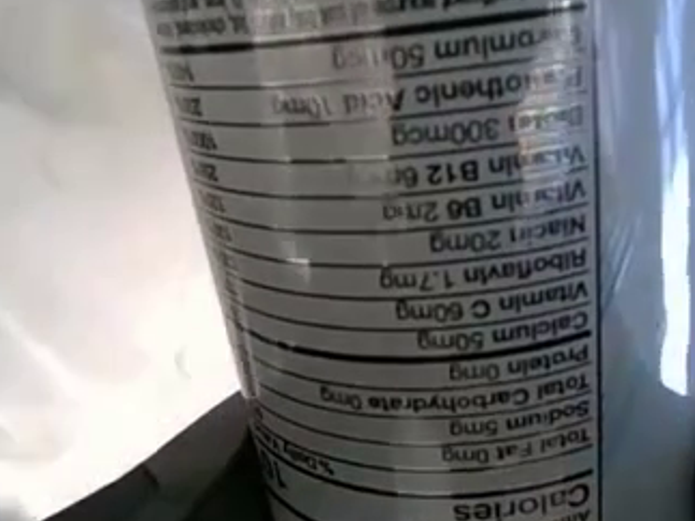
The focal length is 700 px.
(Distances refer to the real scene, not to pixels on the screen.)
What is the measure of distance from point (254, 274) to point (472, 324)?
0.022m

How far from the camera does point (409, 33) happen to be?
0.055 m

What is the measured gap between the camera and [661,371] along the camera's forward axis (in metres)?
0.068

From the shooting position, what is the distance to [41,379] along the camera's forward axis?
0.300 m

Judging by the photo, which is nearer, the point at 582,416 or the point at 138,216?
the point at 582,416

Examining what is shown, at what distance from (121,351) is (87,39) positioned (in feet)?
0.446

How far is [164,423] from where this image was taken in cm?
33.3

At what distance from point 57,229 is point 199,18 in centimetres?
20.6

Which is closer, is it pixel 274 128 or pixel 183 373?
pixel 274 128

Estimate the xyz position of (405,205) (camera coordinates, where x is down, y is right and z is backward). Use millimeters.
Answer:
(-5, 5, -59)

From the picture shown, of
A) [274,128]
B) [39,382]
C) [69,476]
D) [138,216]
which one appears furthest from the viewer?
[69,476]

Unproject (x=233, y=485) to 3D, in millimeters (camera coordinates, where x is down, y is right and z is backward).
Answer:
(24, -12, -76)

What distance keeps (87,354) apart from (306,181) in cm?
25.8

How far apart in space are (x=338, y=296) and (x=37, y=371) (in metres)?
0.268

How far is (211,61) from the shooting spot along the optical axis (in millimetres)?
64

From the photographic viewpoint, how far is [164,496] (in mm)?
68

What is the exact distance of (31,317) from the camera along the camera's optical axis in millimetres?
276

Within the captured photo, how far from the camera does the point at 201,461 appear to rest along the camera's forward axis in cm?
7.6

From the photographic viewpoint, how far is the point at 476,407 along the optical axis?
64mm

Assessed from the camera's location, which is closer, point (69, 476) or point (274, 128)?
point (274, 128)

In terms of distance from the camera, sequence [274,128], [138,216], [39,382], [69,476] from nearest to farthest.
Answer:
[274,128], [138,216], [39,382], [69,476]

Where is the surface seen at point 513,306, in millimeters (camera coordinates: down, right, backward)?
(4, 15, -61)

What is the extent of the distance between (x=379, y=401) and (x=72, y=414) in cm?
28.6
